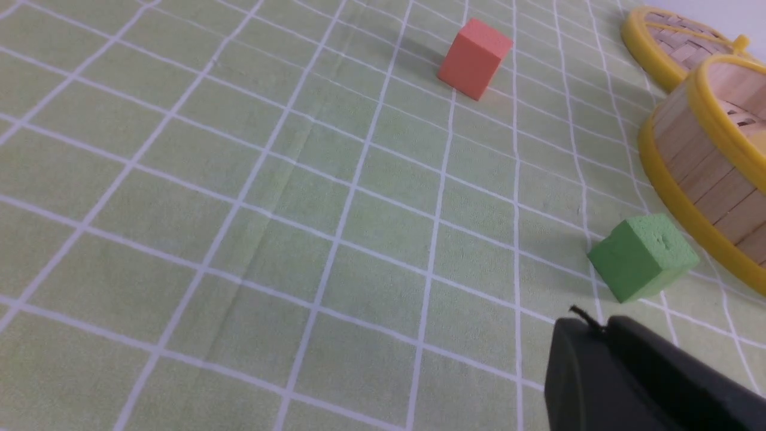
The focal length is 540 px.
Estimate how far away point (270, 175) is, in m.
0.28
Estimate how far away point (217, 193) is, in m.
0.27
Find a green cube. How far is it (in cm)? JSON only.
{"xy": [644, 255], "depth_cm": 29.8}
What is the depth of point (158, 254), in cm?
23.3
